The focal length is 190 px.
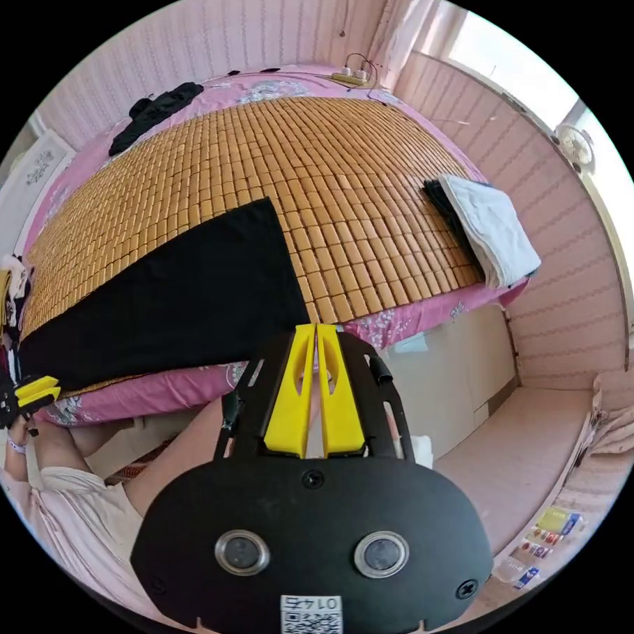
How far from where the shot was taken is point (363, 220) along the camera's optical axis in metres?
0.30

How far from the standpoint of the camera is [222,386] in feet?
0.80

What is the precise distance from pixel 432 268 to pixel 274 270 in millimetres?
257

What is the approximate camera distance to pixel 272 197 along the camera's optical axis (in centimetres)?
29.4

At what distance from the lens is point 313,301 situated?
26.4 centimetres

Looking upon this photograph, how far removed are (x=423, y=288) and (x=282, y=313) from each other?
0.22m

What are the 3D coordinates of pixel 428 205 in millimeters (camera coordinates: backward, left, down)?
(-330, -230, -231)

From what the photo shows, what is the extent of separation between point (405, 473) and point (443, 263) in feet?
1.17

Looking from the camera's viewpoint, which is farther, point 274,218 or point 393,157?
point 393,157

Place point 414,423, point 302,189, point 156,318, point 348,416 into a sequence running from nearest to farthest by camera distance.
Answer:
1. point 348,416
2. point 156,318
3. point 302,189
4. point 414,423

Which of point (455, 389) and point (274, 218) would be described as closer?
point (274, 218)

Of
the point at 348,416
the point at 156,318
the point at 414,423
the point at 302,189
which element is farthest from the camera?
the point at 414,423

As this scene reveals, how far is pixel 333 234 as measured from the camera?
0.29m

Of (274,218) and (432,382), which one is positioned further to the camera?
(432,382)

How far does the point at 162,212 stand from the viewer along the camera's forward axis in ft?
0.92

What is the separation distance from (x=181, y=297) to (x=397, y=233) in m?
0.36

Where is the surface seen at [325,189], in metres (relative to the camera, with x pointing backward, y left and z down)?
(-0.310, -0.016, -0.228)

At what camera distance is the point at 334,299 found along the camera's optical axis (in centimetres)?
26.6

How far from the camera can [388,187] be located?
0.33m

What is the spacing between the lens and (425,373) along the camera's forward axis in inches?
31.31

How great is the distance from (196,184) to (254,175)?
12.0 cm

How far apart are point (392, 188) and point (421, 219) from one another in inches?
3.44

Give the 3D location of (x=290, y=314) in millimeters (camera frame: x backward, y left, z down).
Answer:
(-254, 35, -3)
